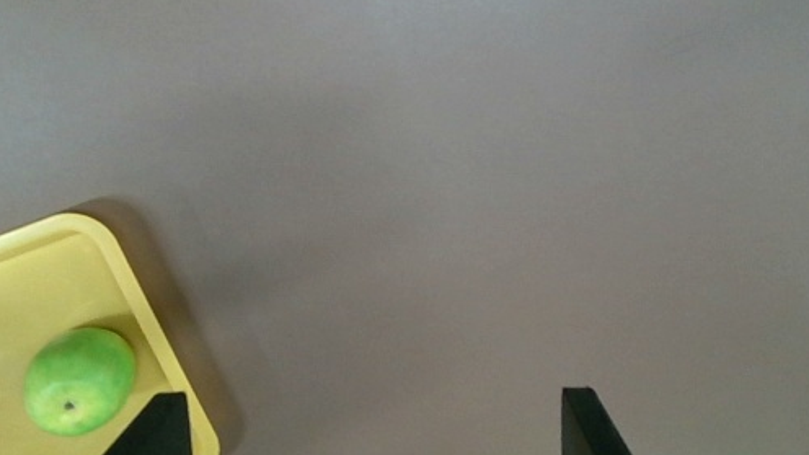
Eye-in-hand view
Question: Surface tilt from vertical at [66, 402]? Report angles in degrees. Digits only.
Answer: 86

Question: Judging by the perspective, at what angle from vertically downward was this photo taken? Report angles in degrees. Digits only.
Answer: 19

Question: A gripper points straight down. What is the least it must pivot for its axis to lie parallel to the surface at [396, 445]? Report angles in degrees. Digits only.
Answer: 90

